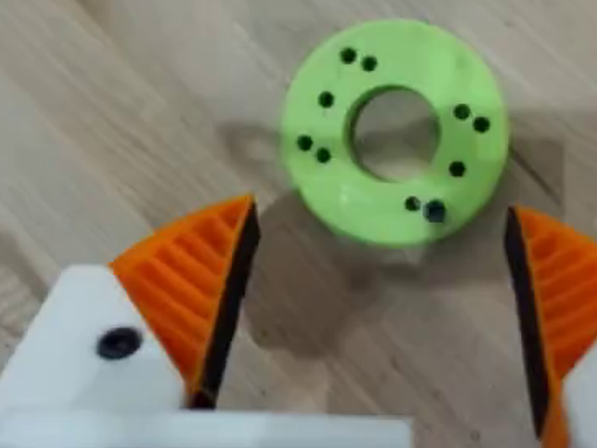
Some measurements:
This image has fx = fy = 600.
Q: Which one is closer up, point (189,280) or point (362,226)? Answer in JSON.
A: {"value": "point (189,280)"}
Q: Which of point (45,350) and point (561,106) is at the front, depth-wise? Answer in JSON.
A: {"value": "point (45,350)"}
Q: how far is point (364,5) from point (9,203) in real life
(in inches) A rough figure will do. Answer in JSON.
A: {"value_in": 7}
